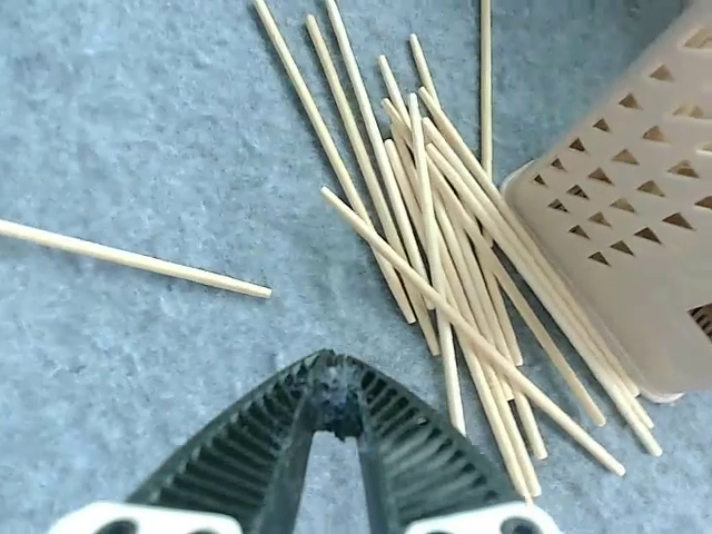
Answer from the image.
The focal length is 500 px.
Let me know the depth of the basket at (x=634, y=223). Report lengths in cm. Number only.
21.0
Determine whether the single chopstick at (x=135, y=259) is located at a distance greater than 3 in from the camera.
yes
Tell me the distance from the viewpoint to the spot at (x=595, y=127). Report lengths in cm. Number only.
20.4
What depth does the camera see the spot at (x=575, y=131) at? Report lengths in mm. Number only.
214
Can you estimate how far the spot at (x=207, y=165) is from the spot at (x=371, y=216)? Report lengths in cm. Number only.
8.2
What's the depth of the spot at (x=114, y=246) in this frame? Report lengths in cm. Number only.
21.7
